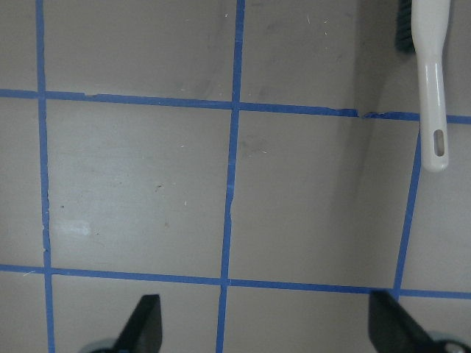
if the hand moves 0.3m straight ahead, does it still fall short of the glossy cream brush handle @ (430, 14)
no
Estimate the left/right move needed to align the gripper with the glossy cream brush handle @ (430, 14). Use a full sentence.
Centering the tool tip on the glossy cream brush handle @ (430, 14) calls for a sideways translation of 18.7cm to the right.
